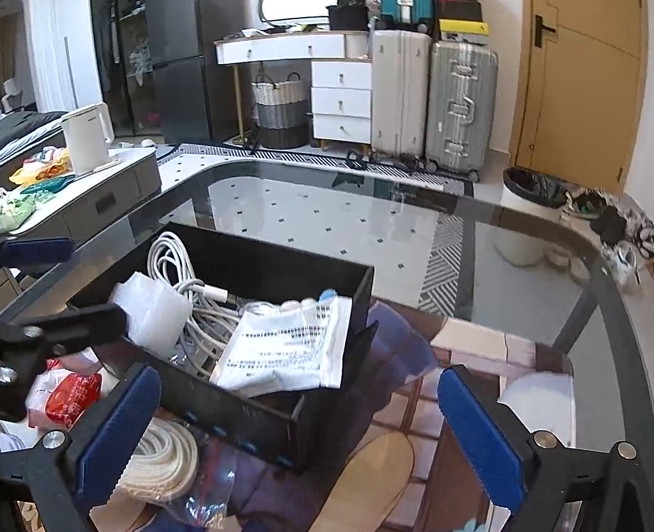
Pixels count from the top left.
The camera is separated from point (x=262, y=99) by 6.1 feet.
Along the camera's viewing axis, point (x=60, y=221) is 2.3 feet out.
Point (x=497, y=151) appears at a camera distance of 6.5 feet.
